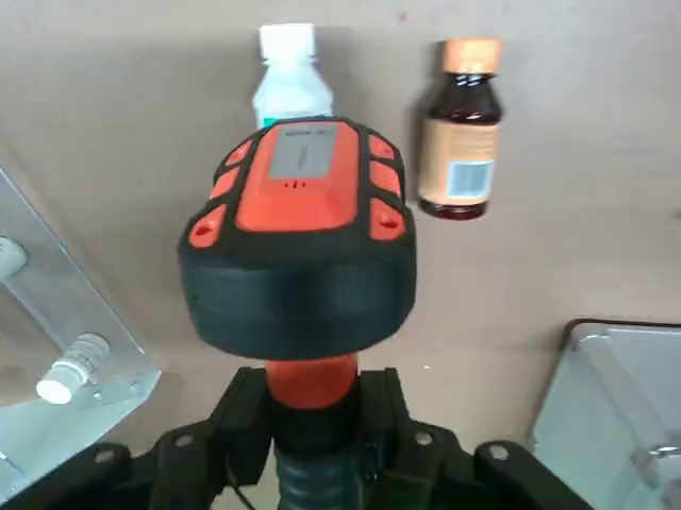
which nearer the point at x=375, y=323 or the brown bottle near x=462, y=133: point at x=375, y=323
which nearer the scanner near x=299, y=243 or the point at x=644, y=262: scanner near x=299, y=243
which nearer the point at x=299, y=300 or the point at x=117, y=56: point at x=299, y=300
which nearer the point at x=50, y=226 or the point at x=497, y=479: point at x=497, y=479
